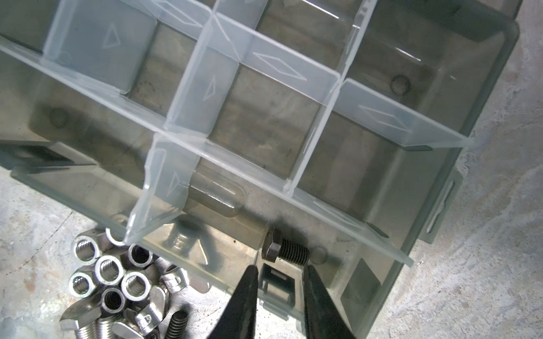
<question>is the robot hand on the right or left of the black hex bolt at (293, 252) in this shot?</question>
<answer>left</answer>
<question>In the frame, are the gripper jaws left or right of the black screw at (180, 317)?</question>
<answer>right</answer>
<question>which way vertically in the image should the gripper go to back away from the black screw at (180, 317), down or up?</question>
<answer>up</answer>
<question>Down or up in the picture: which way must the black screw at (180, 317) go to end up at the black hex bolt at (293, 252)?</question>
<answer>up</answer>
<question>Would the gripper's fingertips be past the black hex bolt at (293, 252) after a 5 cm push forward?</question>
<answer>Yes</answer>
